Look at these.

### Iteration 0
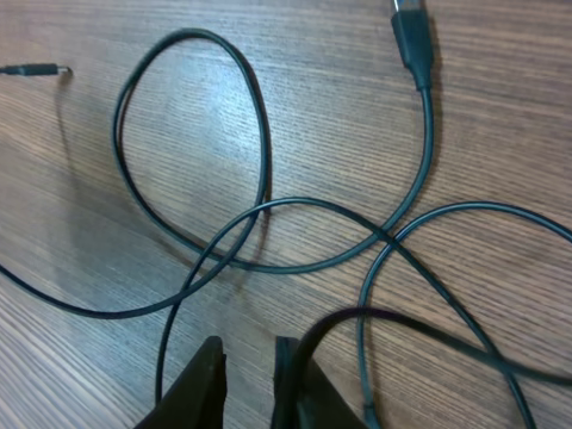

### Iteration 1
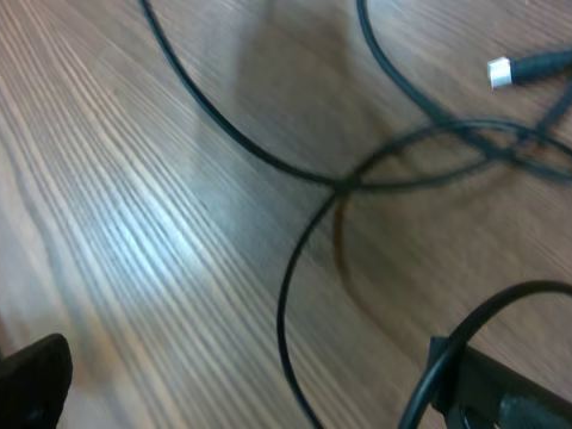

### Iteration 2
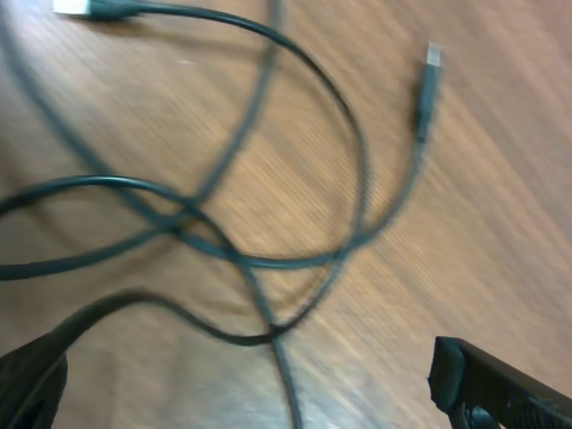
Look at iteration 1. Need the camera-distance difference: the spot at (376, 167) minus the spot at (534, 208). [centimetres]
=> 2.6
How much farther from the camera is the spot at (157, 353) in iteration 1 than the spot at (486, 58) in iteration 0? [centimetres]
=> 5.8
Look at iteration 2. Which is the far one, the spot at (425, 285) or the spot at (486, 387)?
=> spot at (425, 285)
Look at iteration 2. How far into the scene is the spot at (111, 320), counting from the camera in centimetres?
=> 13.0
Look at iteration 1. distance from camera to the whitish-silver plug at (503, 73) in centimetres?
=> 16.4
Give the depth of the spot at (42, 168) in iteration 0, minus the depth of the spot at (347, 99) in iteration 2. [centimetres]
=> 10.4
